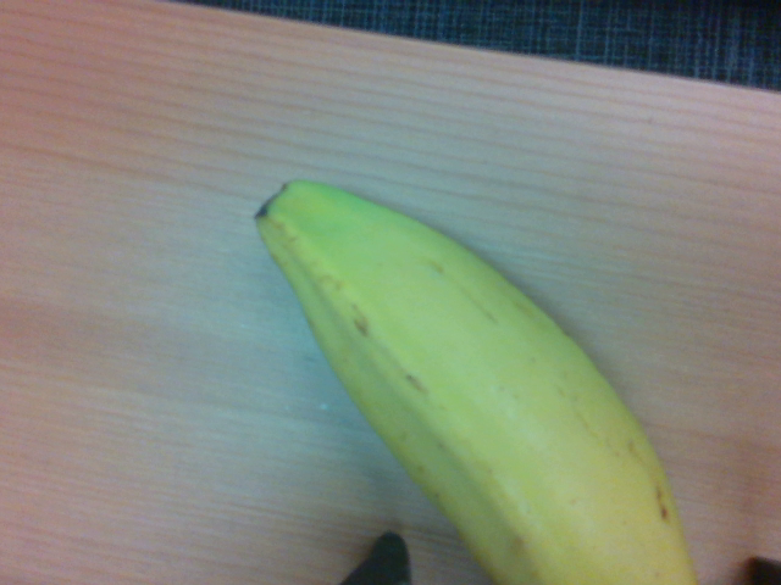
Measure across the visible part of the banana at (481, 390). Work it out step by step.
Real span ≈ 3.5 cm
Endpoints: (397, 457), (560, 329)
Span in the image = √((560 - 397)² + (457 - 329)²) = 207 px
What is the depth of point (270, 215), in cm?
12.7
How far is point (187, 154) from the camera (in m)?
0.15
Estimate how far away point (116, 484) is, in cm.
15.1
